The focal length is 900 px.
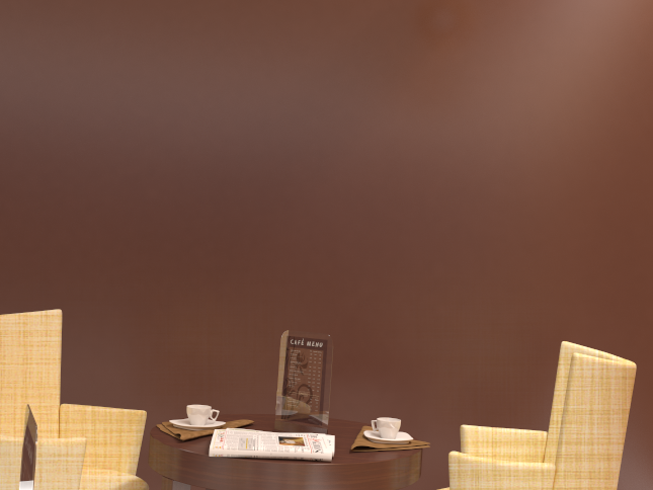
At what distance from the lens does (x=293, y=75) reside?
442 centimetres

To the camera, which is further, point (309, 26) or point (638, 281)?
point (309, 26)

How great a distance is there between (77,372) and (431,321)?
1729mm

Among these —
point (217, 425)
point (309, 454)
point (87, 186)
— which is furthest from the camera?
point (87, 186)

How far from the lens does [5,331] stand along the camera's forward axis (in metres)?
3.19

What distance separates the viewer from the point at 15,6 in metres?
4.43

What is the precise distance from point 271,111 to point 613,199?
1.69 m

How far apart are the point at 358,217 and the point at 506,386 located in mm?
1077

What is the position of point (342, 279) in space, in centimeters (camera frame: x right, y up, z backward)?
(8, -17, -435)

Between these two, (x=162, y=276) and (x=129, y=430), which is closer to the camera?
(x=129, y=430)

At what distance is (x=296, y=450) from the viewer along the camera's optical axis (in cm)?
250

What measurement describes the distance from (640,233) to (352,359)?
1.49 meters

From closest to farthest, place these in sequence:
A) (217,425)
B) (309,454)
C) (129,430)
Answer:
1. (309,454)
2. (217,425)
3. (129,430)

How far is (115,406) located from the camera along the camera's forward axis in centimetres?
439

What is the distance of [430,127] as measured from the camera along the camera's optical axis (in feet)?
14.2

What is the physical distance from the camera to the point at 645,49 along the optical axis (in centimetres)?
420

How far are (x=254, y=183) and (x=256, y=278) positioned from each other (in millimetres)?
465

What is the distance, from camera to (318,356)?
115 inches

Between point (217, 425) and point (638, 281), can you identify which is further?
point (638, 281)

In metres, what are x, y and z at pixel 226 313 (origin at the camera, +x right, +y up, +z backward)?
(-0.49, -0.33, -4.39)

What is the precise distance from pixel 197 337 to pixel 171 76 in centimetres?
128

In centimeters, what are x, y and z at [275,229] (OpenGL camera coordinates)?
(-25, 8, -439)

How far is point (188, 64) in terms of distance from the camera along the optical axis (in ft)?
14.6
